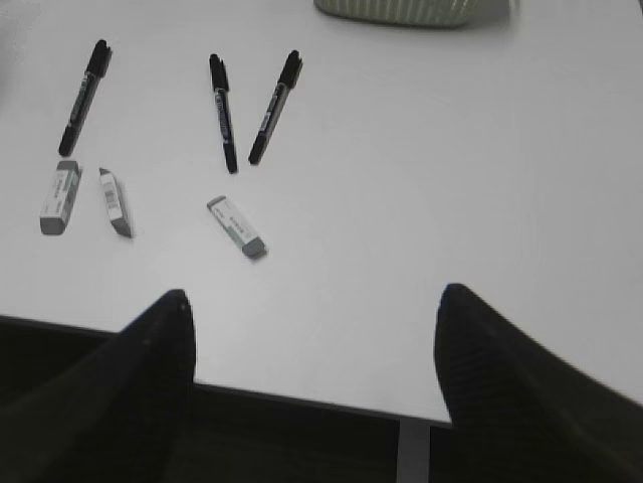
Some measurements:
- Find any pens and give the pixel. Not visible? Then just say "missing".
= (221, 111)
